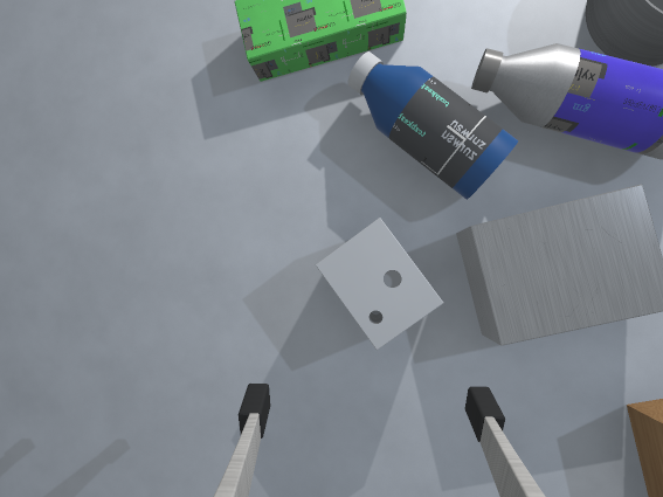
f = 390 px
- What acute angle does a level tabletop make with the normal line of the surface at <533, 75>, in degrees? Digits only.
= 58
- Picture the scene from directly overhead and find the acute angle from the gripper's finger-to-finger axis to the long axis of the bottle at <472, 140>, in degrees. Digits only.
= 39
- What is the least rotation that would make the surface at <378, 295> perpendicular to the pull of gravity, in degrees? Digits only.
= 0
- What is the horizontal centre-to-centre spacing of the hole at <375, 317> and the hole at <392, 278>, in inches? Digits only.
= 1.2
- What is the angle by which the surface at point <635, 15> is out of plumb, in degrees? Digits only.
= 1
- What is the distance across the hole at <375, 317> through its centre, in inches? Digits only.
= 0.4
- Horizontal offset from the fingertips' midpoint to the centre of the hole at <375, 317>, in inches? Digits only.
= 0.4
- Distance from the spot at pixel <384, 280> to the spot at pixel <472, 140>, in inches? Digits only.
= 4.8
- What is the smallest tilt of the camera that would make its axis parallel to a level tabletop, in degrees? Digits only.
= 82
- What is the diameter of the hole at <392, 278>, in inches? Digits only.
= 0.5
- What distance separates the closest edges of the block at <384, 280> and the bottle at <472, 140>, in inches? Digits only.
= 2.4
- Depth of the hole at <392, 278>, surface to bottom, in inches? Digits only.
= 0.2
